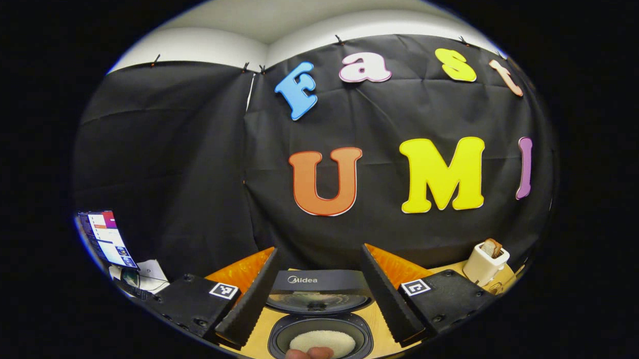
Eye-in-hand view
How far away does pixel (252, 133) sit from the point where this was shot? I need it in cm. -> About 76.8 cm.
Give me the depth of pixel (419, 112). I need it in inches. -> About 17.0 in.
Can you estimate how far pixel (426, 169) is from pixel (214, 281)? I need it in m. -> About 0.568 m.
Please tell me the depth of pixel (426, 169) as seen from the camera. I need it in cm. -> About 44.1 cm.
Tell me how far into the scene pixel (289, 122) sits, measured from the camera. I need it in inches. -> About 27.8 in.
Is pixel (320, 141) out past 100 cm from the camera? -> No.
